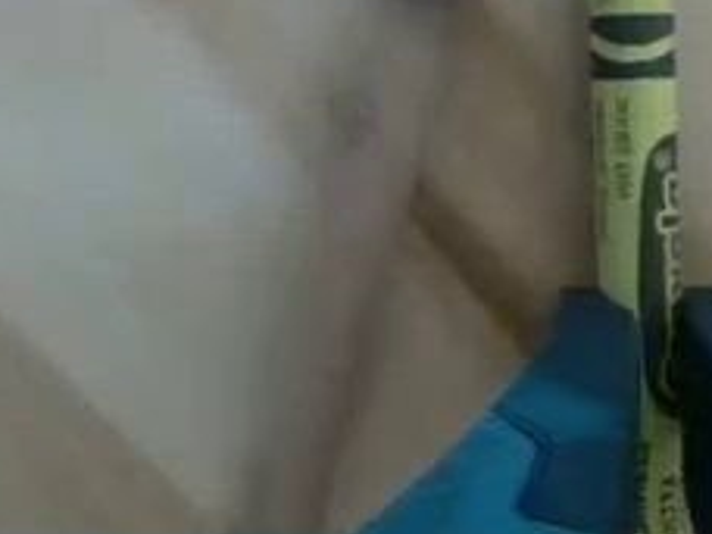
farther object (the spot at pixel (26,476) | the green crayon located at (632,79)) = spot at pixel (26,476)
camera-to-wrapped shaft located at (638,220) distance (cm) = 9.7
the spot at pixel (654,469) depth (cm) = 10.3
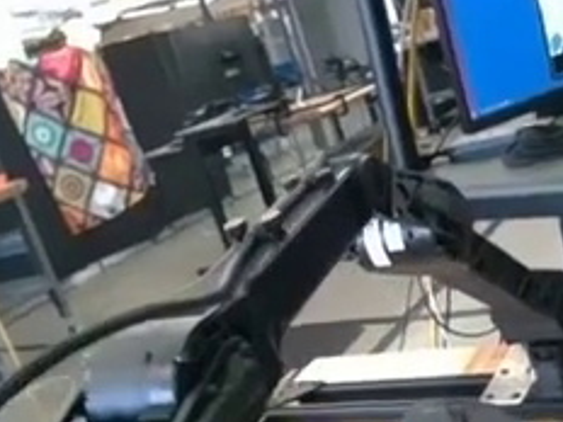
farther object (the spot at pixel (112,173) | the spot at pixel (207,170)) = spot at pixel (112,173)
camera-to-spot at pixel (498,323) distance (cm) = 71.6
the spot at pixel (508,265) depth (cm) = 65.3
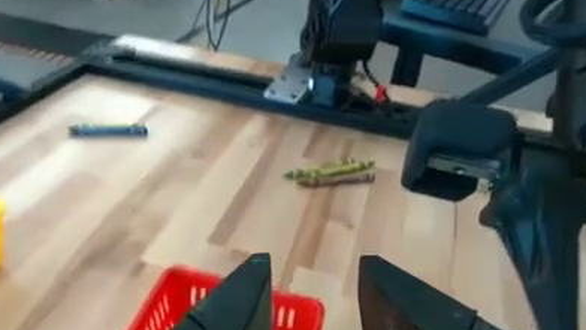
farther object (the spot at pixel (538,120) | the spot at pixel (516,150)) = spot at pixel (538,120)
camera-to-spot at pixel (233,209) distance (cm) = 48.2
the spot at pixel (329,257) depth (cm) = 43.8
